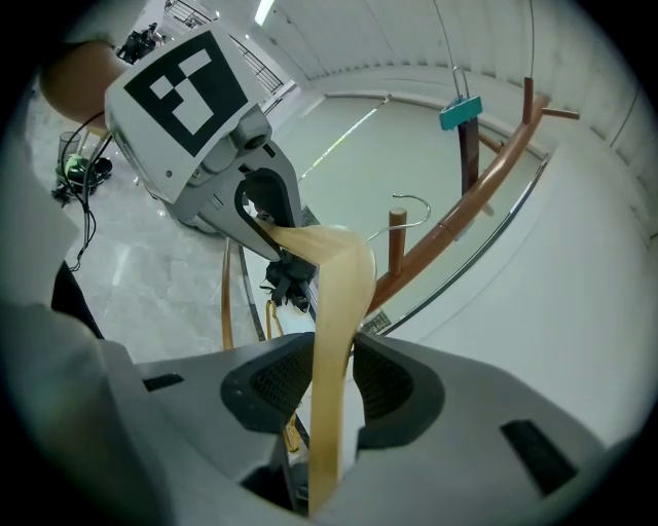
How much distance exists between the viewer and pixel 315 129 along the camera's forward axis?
1943 millimetres

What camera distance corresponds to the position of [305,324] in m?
1.237

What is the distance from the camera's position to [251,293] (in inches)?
55.08

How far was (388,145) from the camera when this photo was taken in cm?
116.0

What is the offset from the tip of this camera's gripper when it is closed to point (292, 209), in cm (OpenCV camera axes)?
(-3.6, -10.7, 5.7)

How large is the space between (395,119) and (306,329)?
2155mm

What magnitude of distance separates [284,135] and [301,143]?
1071 millimetres

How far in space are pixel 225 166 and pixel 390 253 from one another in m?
0.183

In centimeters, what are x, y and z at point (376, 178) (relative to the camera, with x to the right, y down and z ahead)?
(36.9, -64.6, 114.9)

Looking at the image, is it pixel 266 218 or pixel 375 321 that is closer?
pixel 266 218

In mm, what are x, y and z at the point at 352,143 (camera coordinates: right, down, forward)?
(222, -1216, 1416)

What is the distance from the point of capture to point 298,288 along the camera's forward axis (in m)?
1.174

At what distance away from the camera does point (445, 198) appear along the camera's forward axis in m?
0.825

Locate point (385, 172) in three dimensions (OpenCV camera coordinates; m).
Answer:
(0.433, -0.693, 1.120)

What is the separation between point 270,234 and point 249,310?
1.473m

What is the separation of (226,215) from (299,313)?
127.3cm

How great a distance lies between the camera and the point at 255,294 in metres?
1.318

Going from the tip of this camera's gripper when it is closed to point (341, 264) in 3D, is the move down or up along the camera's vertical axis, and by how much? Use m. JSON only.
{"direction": "up", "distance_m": 0.048}

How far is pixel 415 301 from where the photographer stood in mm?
807

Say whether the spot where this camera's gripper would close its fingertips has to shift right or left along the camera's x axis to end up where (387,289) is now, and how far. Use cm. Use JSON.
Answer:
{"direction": "right", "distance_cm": 8.5}

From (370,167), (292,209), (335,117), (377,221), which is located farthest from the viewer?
(335,117)

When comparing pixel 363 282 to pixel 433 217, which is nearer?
pixel 363 282

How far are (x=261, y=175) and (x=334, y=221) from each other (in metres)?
1.176

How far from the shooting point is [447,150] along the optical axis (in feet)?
2.804

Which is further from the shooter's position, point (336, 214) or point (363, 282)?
point (336, 214)

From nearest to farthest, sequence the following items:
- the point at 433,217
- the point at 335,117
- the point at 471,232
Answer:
the point at 471,232, the point at 433,217, the point at 335,117

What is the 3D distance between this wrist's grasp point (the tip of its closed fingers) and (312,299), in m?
1.257
